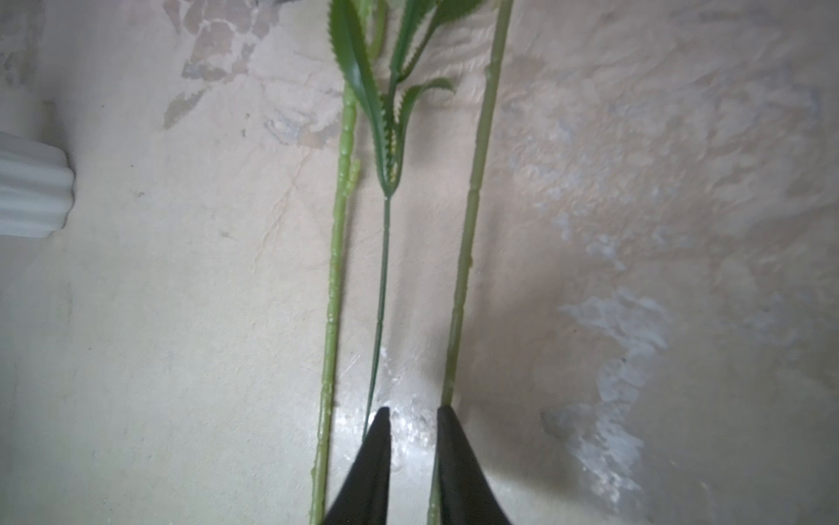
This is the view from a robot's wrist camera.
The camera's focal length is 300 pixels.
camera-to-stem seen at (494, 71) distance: 12 cm.
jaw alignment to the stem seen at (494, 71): 3 cm right, then 10 cm up.
